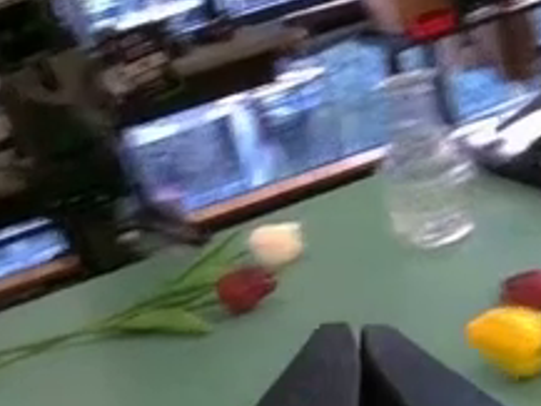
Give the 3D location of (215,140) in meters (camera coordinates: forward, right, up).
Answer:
(3.539, -0.233, 0.269)

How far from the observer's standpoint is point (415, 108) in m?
0.62

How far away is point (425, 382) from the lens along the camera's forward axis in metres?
0.09

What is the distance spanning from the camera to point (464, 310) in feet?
1.73

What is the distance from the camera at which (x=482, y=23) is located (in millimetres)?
2464

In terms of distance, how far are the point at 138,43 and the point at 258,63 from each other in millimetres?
495

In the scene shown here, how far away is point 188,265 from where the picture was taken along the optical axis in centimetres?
73.7

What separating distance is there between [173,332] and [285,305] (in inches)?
3.55

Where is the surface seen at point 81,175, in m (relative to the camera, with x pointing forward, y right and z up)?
(0.728, -0.167, 0.024)

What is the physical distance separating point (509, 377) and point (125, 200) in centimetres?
43.3

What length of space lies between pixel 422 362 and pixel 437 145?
0.55 m

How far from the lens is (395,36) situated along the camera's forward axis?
2.50 metres

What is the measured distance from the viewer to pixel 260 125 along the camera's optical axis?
11.484 ft

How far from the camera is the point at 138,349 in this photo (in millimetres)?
616

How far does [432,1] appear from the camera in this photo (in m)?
2.42

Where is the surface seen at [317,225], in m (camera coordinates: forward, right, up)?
(0.766, 0.045, -0.021)
